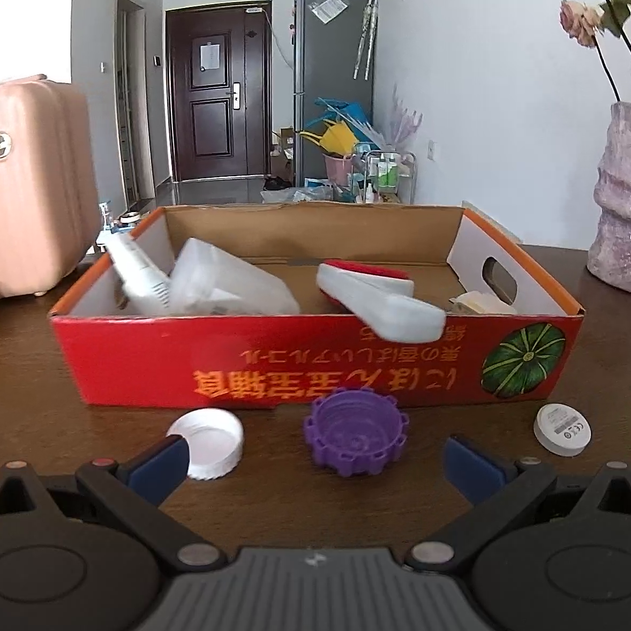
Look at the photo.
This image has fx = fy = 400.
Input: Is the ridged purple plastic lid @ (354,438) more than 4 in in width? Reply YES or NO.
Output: NO.
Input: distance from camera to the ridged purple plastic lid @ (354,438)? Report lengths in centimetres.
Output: Around 20.4 cm.
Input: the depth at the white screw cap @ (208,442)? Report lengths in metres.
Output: Around 0.204 m.
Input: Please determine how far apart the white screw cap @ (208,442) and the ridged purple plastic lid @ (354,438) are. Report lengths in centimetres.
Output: Around 7.8 cm.
